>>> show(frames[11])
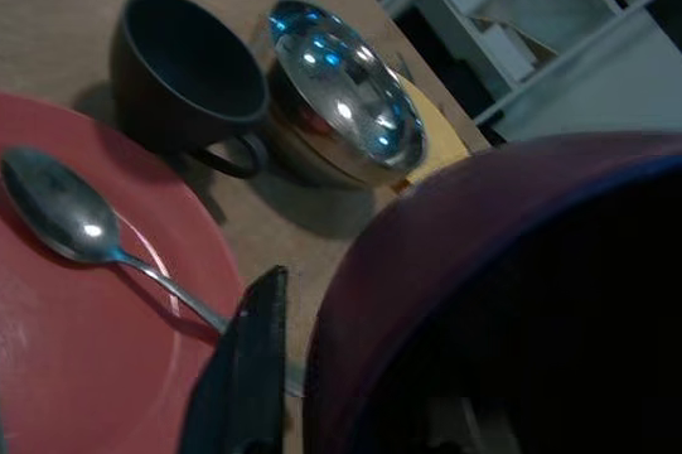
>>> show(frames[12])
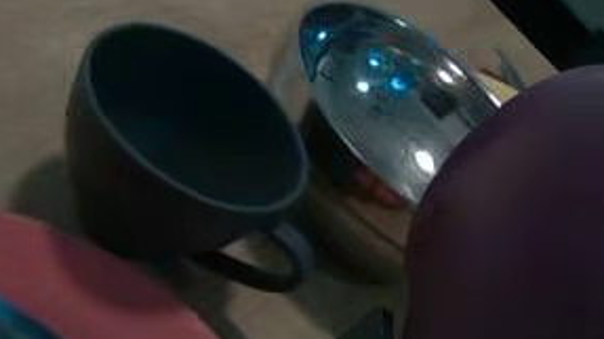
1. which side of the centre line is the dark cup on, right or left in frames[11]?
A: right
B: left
B
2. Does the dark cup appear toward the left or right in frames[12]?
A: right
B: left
B
